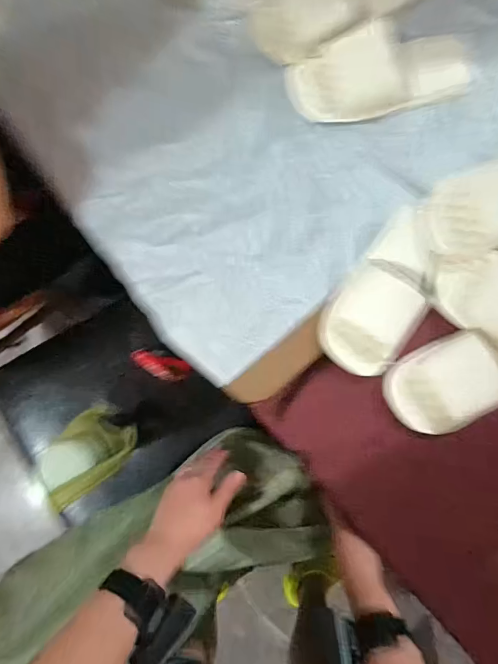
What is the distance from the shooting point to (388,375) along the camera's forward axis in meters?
0.49

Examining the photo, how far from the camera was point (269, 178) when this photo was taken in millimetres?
537

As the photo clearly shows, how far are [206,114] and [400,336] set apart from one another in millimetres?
415

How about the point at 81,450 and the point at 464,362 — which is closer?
the point at 464,362

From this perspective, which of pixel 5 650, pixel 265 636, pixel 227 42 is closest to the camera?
pixel 5 650

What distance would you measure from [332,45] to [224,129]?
191 mm

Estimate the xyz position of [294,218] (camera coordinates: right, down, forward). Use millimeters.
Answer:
(64, -159, 530)

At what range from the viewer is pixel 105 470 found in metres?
0.51

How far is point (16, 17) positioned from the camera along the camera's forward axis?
503mm

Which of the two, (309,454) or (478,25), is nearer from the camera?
(309,454)

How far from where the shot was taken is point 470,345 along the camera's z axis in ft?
1.50

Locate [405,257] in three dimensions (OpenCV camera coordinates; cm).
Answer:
(21.7, -10.3, 52.2)

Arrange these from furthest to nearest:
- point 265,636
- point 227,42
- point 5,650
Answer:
point 265,636
point 227,42
point 5,650

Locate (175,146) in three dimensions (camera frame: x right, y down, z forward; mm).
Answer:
(-104, -265, 535)

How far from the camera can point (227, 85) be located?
1.794 feet

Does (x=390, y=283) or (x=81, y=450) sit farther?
(x=81, y=450)

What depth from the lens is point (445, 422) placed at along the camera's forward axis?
46.7cm

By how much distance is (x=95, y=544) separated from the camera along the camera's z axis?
0.50 m

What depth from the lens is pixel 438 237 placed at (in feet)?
1.67

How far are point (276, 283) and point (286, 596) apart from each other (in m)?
1.01

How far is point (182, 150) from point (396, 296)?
14.14 inches

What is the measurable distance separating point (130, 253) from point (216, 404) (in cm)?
34.2

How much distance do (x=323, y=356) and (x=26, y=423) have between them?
0.61 m
